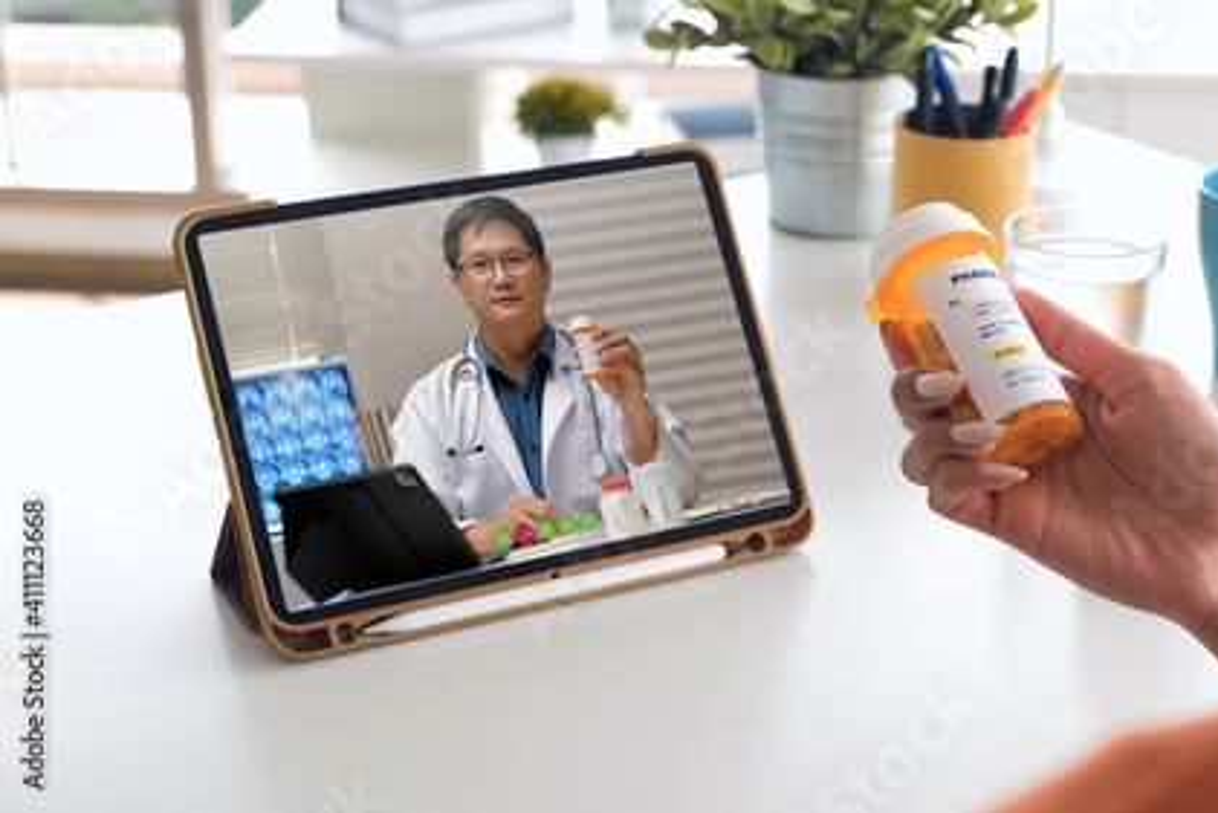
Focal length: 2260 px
which one closer to camera, the stylus pen at (545, 591) or the plant pot at (828, 151)?
Answer: stylus pen
Is the digital tablet at (478, 412) less than 2000 mm from the camera?
Answer: yes
please estimate depth for the surface at (290, 365)
Use millimetres.
Answer: 930
Let me check the distance from the stylus pen at (545, 591) to the digital tablet at (478, 412). Use millimetres.
Answer: 80
Checking: how far is the surface at (331, 542) from my camera right now, in millimetres?
Answer: 917
From the camera, how far is the surface at (293, 328), in millimetres?
Answer: 933
The surface at (1184, 507) — depth, in millimetres?
Answer: 933
